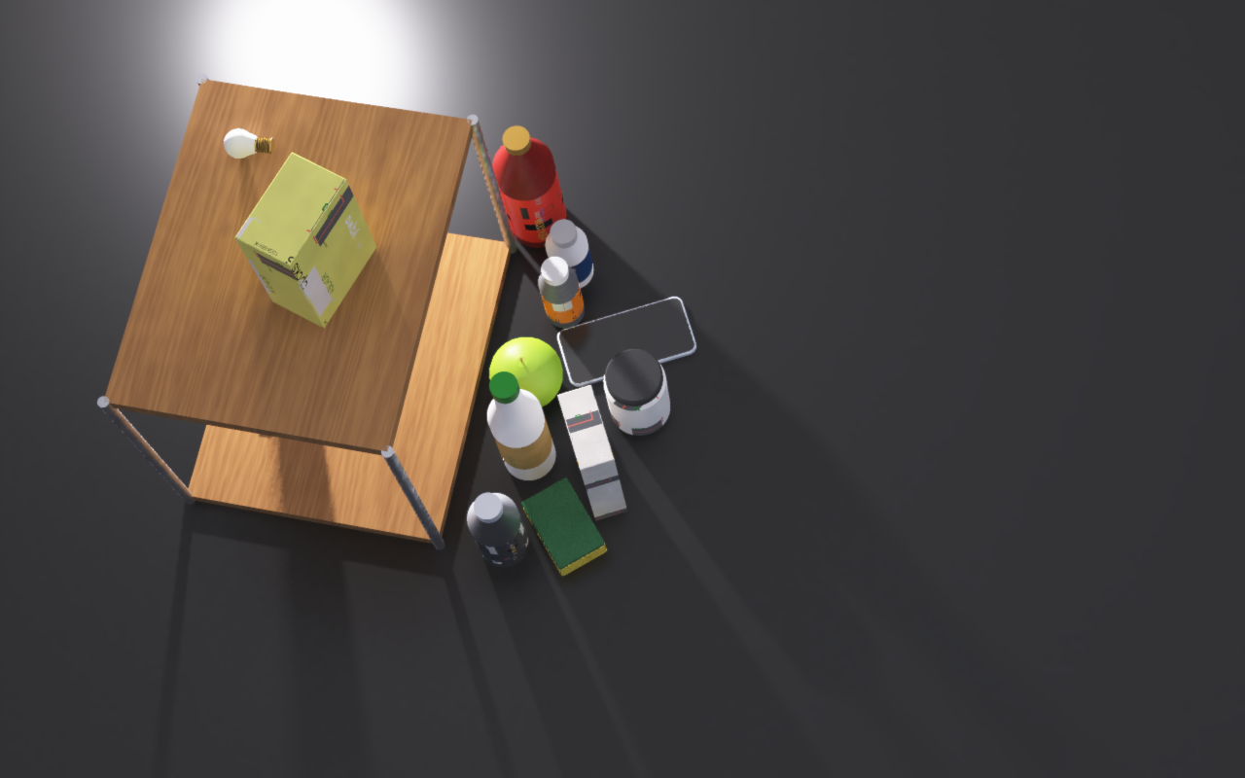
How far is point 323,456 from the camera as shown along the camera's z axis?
8.029 feet

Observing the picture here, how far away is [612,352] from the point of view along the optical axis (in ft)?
8.113

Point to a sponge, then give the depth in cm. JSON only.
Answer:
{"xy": [564, 526], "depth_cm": 237.7}

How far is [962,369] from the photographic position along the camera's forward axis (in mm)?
2441

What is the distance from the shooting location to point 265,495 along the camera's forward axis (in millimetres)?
2436

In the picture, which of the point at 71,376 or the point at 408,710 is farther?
the point at 71,376

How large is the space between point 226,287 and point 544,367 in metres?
0.393

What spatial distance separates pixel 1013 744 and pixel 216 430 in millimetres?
963

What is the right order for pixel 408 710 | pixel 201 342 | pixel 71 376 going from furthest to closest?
pixel 71 376 > pixel 408 710 > pixel 201 342

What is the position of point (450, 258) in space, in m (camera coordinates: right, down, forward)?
(-0.202, -0.154, 2.521)

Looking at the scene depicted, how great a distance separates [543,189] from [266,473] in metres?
0.453

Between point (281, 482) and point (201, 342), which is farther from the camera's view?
point (281, 482)

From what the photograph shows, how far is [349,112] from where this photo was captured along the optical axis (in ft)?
7.366

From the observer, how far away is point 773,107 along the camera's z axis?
8.451 feet

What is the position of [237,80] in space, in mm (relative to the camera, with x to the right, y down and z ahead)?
(-475, -381, 2646)

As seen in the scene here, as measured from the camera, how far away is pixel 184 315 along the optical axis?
217.8 centimetres

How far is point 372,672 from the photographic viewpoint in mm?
2372

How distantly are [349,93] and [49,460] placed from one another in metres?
0.572
